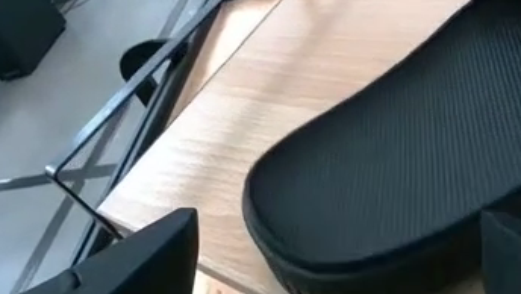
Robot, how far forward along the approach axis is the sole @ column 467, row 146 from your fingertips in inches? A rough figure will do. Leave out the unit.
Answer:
2
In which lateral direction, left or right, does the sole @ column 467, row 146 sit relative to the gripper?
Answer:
right
